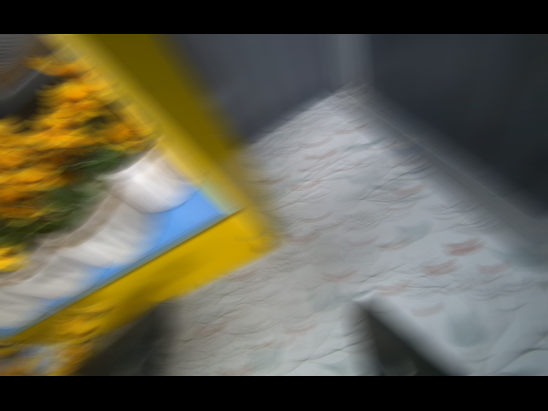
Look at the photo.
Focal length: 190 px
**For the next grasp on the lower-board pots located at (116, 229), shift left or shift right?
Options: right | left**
left

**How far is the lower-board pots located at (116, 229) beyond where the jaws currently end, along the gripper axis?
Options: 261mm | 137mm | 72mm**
137mm

